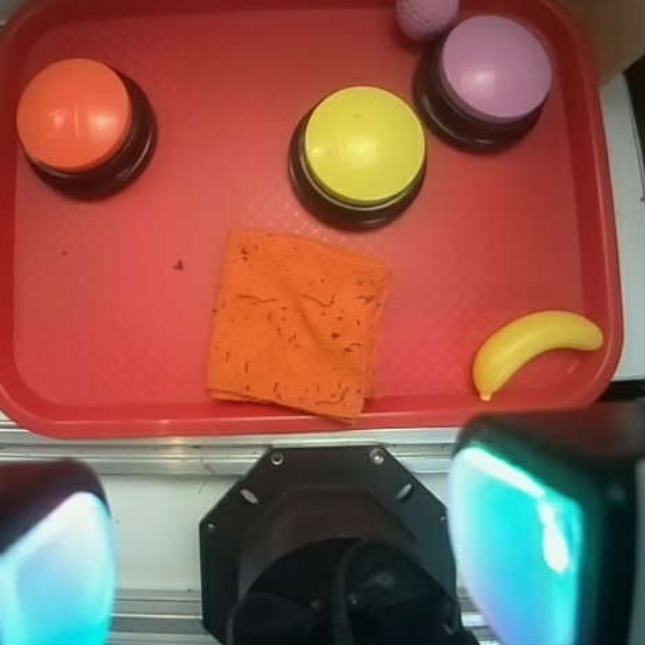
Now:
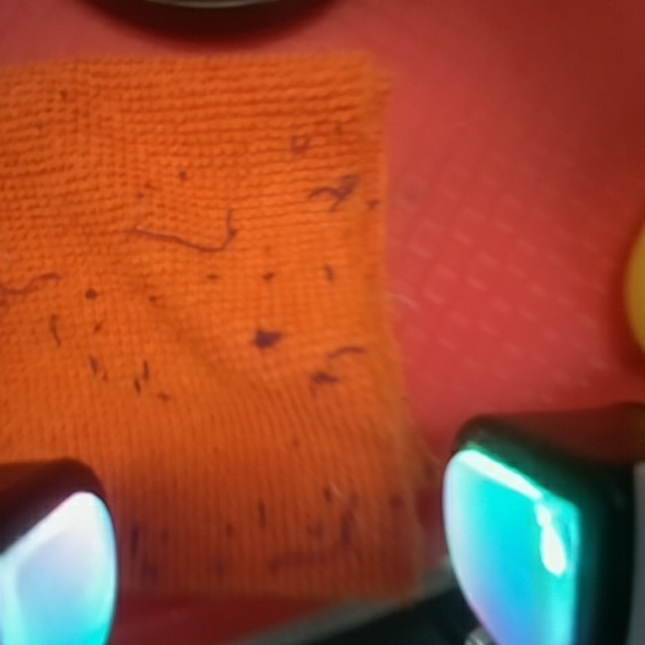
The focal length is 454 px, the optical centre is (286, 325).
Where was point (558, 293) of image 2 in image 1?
[447, 353]
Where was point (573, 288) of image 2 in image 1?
[455, 353]
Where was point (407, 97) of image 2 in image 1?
[406, 266]
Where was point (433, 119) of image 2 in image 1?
[414, 276]
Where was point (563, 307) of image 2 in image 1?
[448, 359]
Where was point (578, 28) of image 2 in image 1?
[492, 248]
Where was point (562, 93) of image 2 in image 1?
[473, 275]
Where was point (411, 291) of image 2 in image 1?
[388, 336]
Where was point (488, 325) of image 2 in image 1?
[415, 357]
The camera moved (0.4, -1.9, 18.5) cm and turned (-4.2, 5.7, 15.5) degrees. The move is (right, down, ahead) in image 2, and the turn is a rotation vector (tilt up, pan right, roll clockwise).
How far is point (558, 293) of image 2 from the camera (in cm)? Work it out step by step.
Match in image 1: (447, 353)
Lens distortion: too large to triangulate
Depth ≈ 11.3 cm
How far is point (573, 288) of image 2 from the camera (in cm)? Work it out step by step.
Match in image 1: (455, 353)
Lens distortion: too large to triangulate
Depth ≈ 11.4 cm
